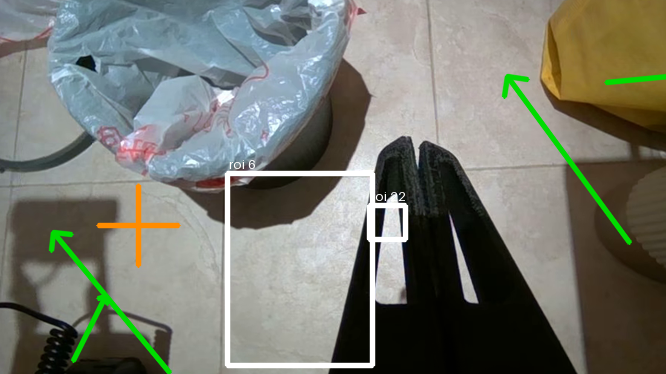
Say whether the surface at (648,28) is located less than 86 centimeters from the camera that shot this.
yes

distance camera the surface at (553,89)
63 centimeters

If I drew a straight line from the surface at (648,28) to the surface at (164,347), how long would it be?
71 centimeters

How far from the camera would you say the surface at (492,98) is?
67 centimeters

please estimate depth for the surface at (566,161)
65 centimeters

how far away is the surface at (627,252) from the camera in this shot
58 centimeters

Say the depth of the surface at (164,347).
67 centimeters

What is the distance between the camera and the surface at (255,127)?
42 centimeters

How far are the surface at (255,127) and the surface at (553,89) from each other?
44 centimeters

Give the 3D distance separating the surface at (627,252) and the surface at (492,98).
28 centimeters

